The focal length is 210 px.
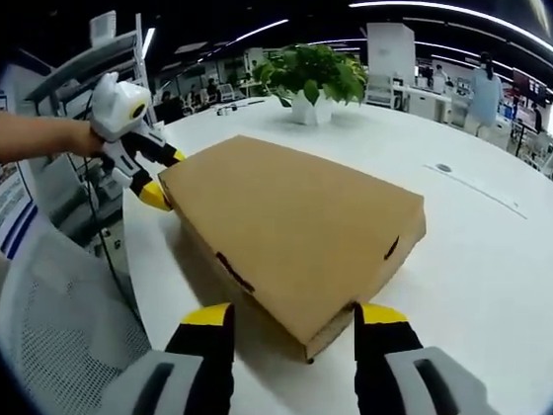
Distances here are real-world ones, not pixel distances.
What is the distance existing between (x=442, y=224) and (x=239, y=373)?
31.7 cm

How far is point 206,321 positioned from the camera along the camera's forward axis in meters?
0.083

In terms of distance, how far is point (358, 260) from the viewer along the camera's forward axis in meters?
0.111

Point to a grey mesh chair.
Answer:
(65, 317)

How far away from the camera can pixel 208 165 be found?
0.809 ft

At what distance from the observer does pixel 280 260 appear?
0.121 m

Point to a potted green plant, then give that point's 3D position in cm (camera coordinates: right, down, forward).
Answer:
(311, 74), at (9.6, -39.7, 52.2)

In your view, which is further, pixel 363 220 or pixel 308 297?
pixel 363 220

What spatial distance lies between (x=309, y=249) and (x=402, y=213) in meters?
0.076

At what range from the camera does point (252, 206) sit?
167 mm

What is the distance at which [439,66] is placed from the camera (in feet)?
10.582

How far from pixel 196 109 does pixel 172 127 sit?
4.748 metres

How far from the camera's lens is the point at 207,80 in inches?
209.22

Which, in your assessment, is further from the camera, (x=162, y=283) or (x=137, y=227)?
(x=137, y=227)

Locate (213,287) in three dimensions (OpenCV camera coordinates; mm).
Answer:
(-72, 89, 215)

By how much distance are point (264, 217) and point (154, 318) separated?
7.09 inches

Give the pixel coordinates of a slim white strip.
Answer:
(480, 189)

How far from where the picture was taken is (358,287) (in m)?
0.098

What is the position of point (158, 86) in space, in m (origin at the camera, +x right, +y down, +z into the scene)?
(-3.628, -3.650, 4.759)
